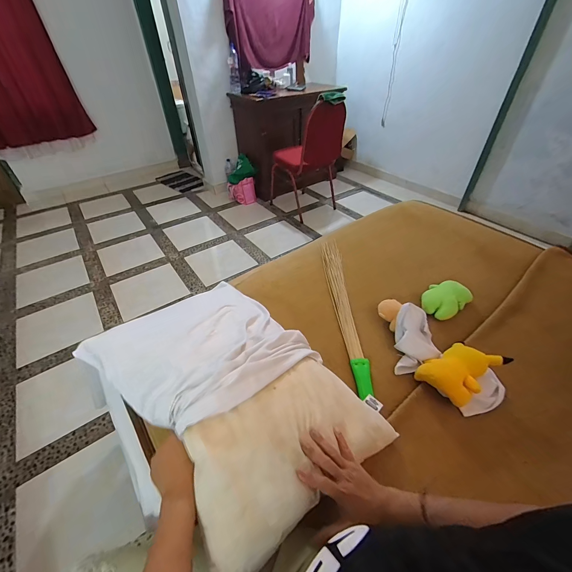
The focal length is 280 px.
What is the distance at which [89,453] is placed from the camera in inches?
42.99

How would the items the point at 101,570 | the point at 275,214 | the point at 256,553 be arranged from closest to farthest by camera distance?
the point at 256,553
the point at 101,570
the point at 275,214

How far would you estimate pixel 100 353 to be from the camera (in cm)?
63.7

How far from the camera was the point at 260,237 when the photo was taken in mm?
2409

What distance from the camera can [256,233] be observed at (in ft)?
7.849

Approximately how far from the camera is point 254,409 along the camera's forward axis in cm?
47.7

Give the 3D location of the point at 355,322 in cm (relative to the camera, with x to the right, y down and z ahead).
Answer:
(21.5, 11.3, 86.8)

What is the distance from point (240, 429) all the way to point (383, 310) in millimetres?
563

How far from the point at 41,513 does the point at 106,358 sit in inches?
34.22

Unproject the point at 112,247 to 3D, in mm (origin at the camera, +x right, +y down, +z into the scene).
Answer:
(-1449, -322, 2332)

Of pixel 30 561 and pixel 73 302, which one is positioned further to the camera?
pixel 73 302

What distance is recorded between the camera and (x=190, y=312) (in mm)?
731

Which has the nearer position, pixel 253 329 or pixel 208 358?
pixel 208 358

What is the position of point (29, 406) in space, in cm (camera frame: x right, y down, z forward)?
(-116.3, 54.7, 127.0)

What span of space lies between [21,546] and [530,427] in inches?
61.64

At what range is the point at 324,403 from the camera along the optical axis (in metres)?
0.554

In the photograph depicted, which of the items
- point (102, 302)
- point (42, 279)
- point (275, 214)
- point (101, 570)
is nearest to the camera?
point (101, 570)

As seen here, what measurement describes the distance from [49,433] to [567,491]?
1.694 m

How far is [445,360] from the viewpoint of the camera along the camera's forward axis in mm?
685

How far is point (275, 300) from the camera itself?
0.967m

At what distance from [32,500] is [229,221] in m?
2.188

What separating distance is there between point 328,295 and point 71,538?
1.199m
